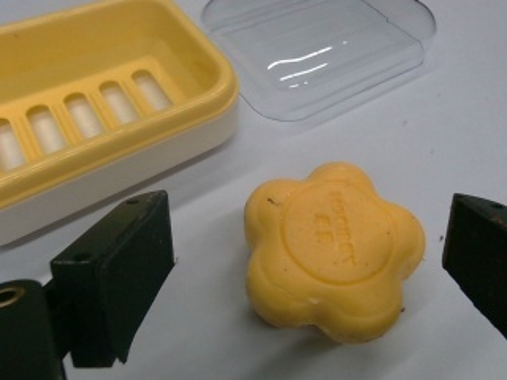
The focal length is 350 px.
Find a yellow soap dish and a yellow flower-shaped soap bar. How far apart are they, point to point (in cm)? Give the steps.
Yellow soap dish: at (64, 119), depth ≈ 16.2 cm
Yellow flower-shaped soap bar: at (335, 250), depth ≈ 10.7 cm
Difference in the image plane ≈ 13.0 cm
Depth difference = 16.2 - 10.7 = 5.5 cm
Straight-line distance = sqrt(difference in the image plane^2 + depth difference^2) = sqrt(13.0^2 + 5.5^2) = 14.1 cm
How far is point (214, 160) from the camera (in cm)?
16.7
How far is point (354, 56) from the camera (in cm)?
21.9
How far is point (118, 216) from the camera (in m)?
0.081
